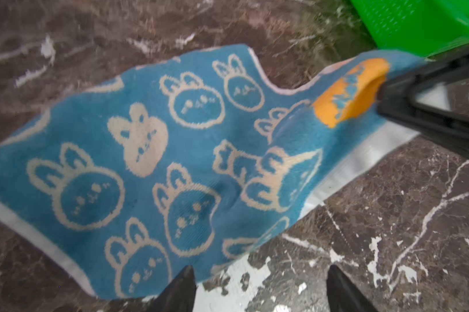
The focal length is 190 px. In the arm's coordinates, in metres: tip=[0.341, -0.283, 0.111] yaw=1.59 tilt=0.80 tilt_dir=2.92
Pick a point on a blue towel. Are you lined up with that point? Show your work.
Blue towel: pixel (157, 160)
Spot straight below the gripper: (239, 260)
Offset right in the picture ≈ -0.072 m
Offset up in the picture ≈ 0.076 m
Picture right, in the arm's axes = (cos(yaw), sin(yaw)) = (cos(1.59), sin(1.59)) = (-0.019, 1.000)
Picture up, in the arm's axes = (-sin(yaw), cos(yaw)) = (-1.000, -0.019)
Move = offset right · picture right + offset up · picture up = -0.072 · (-0.019, 1.000) + 0.076 · (-1.000, -0.019) = (-0.075, -0.073) m
Goal = tip + move = (0.341, -0.283) + (-0.075, -0.073) = (0.266, -0.356) m
Distance to move = √((-0.075)² + (-0.073)²) = 0.105 m
Lined up (within 0.02 m)? 0.105 ≥ 0.02, so no
